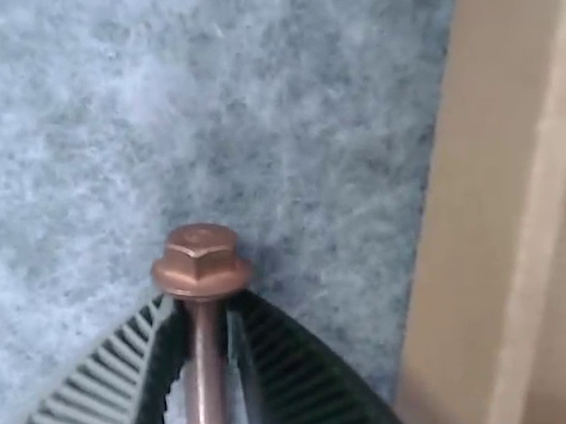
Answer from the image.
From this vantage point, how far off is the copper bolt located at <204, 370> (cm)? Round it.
Approximately 11 cm.
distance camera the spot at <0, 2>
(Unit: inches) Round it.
The camera is 4 in from the spot at <0, 2>.
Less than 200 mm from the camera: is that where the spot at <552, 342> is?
Yes
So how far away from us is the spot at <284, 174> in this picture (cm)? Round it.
Estimated at 12 cm.
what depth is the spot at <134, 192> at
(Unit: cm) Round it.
It's 11 cm away.
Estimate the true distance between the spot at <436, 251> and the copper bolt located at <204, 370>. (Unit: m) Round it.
0.05 m
